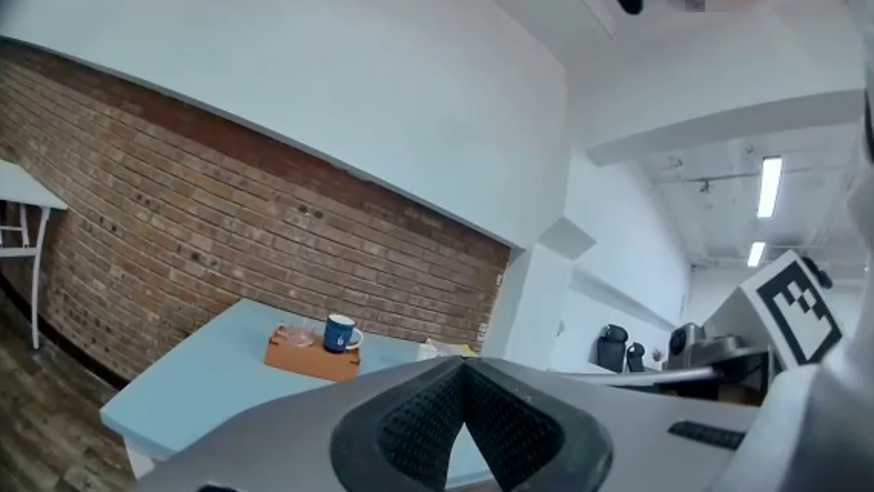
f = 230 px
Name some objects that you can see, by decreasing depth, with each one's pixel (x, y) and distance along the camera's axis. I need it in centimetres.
1. black office chair: [636, 352]; 216.7 cm
2. black office chair: [612, 343]; 200.6 cm
3. blue mug: [338, 329]; 54.6 cm
4. clear glass cup: [294, 335]; 51.7 cm
5. brown wooden tray: [315, 360]; 50.6 cm

